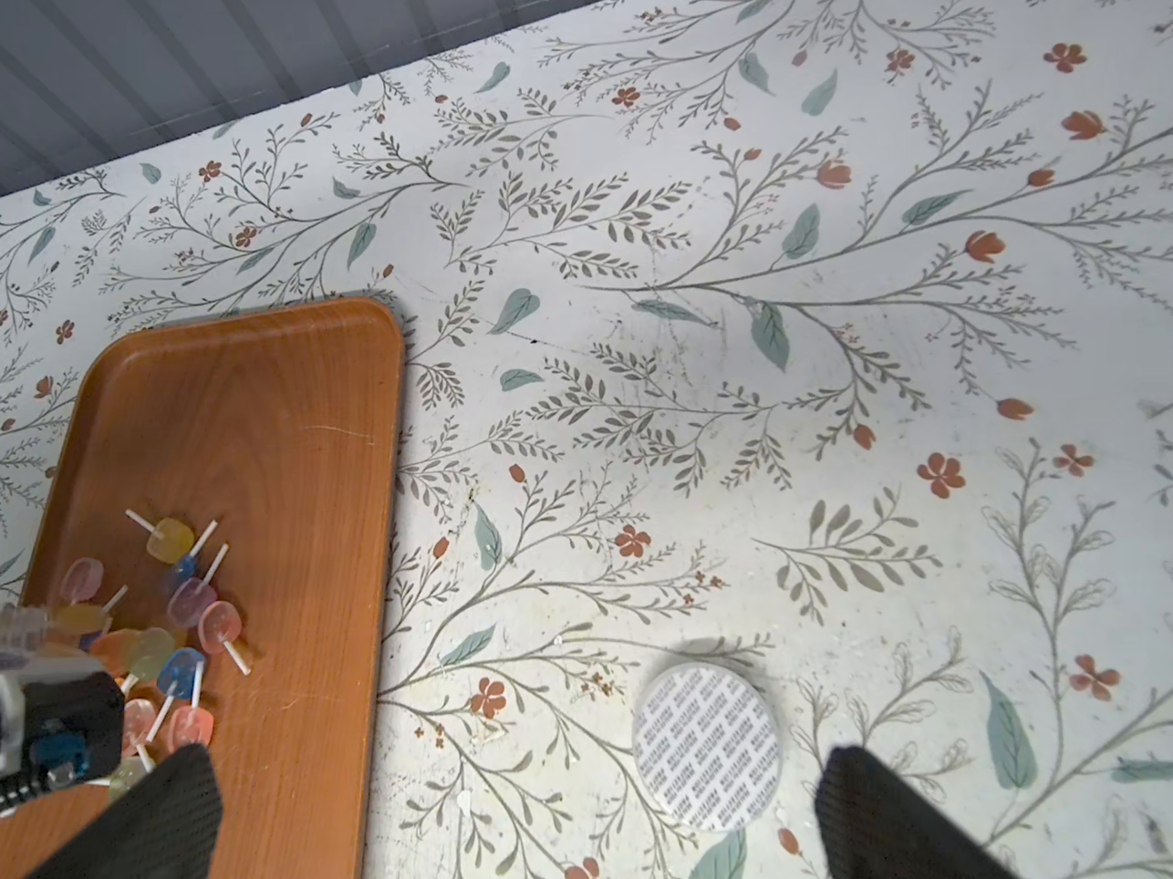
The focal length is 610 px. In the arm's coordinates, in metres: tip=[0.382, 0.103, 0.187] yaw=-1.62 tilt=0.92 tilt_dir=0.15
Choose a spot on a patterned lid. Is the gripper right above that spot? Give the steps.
Patterned lid: pixel (703, 724)
Where the gripper would land: (636, 757)
Offset right in the picture ≈ 0.026 m
Offset up in the picture ≈ 0.011 m
Picture right, in the arm's axes = (cos(yaw), sin(yaw)) = (cos(-1.62), sin(-1.62)) = (-0.049, -0.999)
Picture up, in the arm's axes = (-sin(yaw), cos(yaw)) = (0.999, -0.049)
Move = offset right × picture right + offset up × picture up = 0.026 × (-0.049, -0.999) + 0.011 × (0.999, -0.049) = (0.010, -0.027) m
New position = tip + move = (0.382, 0.103) + (0.010, -0.027) = (0.392, 0.076) m
Distance to move = √(0.010² + (-0.027)²) = 0.029 m
Lined up (within 0.02 m)? 0.029 ≥ 0.02, so no
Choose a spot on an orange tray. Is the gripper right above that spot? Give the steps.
Orange tray: pixel (235, 419)
Where the gripper would land: (636, 757)
Offset right in the picture ≈ -0.216 m
Offset up in the picture ≈ 0.160 m
Picture right, in the arm's axes = (cos(yaw), sin(yaw)) = (cos(-1.62), sin(-1.62)) = (-0.049, -0.999)
Picture up, in the arm's axes = (-sin(yaw), cos(yaw)) = (0.999, -0.049)
Move = offset right × picture right + offset up × picture up = -0.216 × (-0.049, -0.999) + 0.160 × (0.999, -0.049) = (0.170, 0.208) m
New position = tip + move = (0.382, 0.103) + (0.170, 0.208) = (0.552, 0.311) m
Distance to move = √(0.170² + 0.208²) = 0.269 m
Lined up (within 0.02 m)? 0.269 ≥ 0.02, so no
